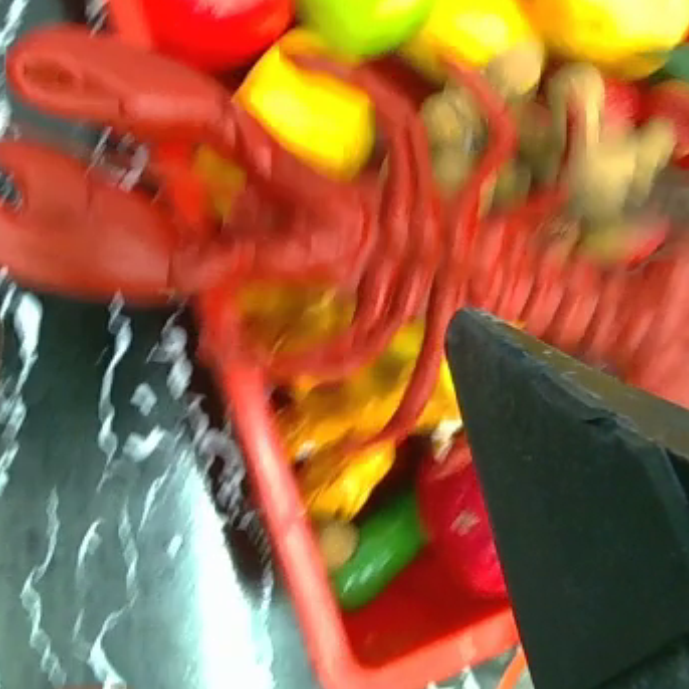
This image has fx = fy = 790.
Prompt: Figure out the distance from the fingertips to the red lobster at (x=416, y=254). Roughly is fine. Don't use digits.
Response: Fourteen centimetres

